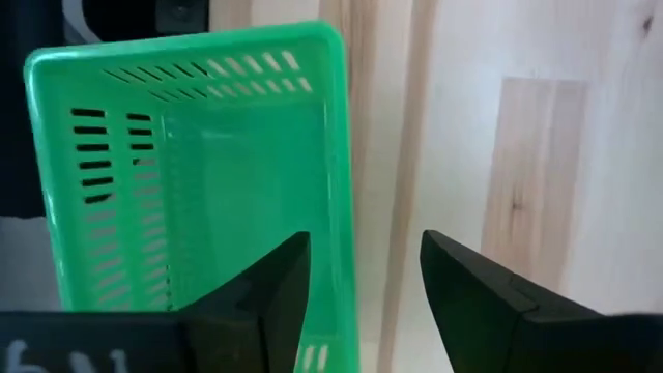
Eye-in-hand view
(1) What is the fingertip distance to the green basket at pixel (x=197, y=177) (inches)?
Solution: 4.2 inches
